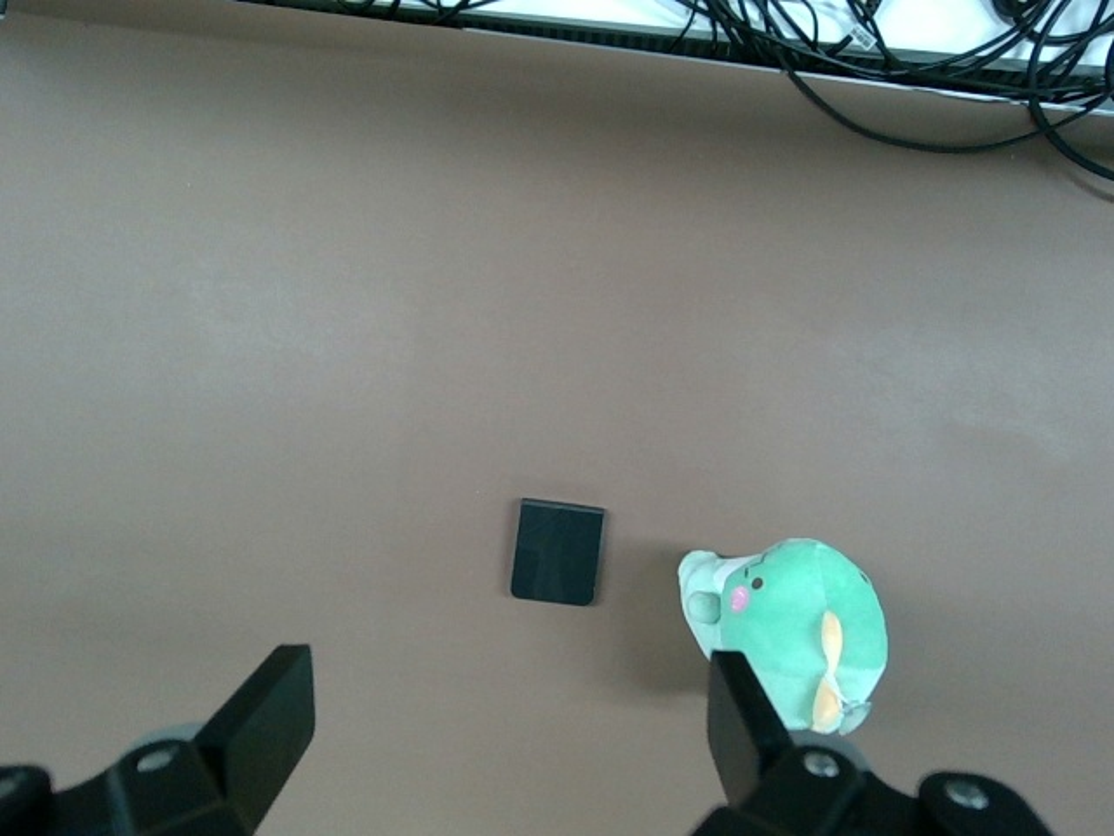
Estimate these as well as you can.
Does moving the phone a short way to the left in the image take it farther from the plush toy? Answer: yes
Scanning the image like a line of Arabic text, which would you come to first, the phone or the plush toy? Answer: the plush toy
